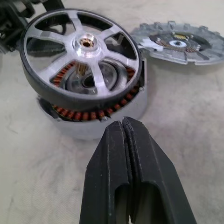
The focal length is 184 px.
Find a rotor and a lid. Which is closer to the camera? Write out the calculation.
Rotor: at (80, 58), depth ≈ 12.2 cm
Lid: at (183, 43), depth ≈ 17.1 cm
Depths: 12.2 < 17.1
Closer: rotor
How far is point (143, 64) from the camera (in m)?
0.141
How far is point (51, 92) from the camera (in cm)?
11.3
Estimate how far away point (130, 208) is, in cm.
6.3
